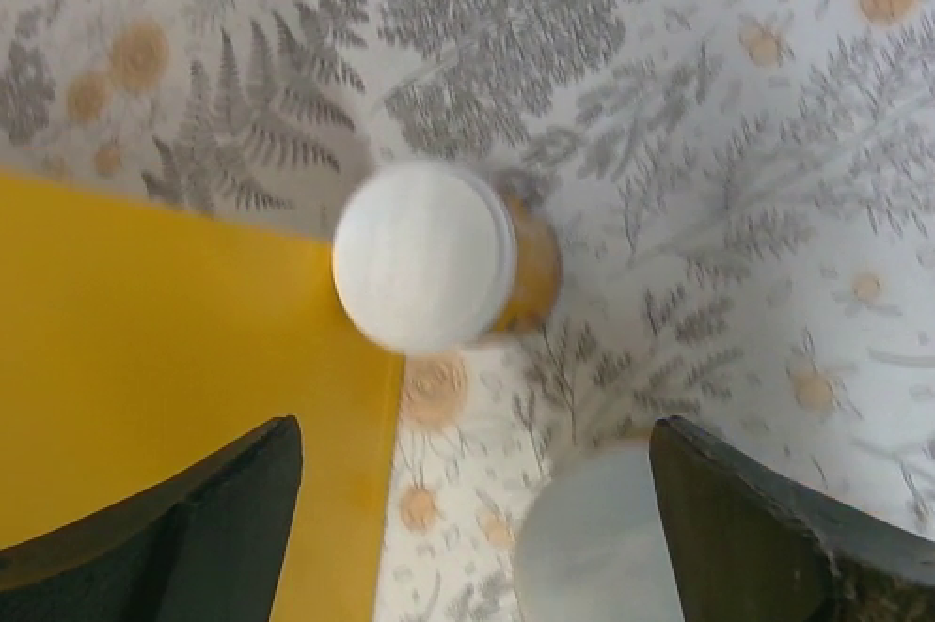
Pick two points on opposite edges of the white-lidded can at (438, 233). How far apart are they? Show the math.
Real size ≈ 6.5 cm
Opposite edges: (420, 156), (465, 346)
Size in the image = √((465 - 420)² + (346 - 156)²) = 195 px
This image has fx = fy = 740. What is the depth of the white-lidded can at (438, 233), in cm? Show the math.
Depth = focal length · real size / size in the image = 740 · 6.5 / 195 = 24.7 cm
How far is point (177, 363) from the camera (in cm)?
19.8
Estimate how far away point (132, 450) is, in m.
0.187
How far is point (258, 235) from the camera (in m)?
0.222
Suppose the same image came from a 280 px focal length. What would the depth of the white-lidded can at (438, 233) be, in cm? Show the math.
Depth = focal length · real size / size in the image = 280 · 6.5 / 195 = 9.3 cm
